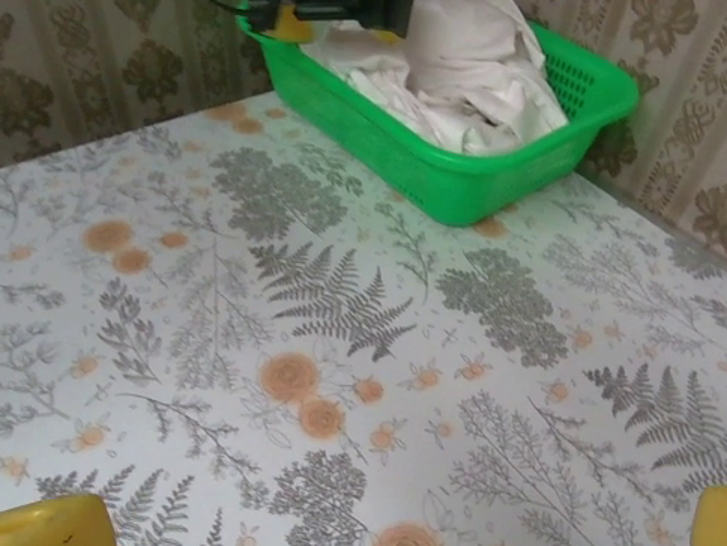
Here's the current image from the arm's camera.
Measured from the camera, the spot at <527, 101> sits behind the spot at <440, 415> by 15 centimetres.
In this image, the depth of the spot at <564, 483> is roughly 36 centimetres.
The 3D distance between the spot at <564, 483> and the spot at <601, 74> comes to 40 centimetres.
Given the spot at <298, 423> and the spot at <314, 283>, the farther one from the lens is the spot at <314, 283>.
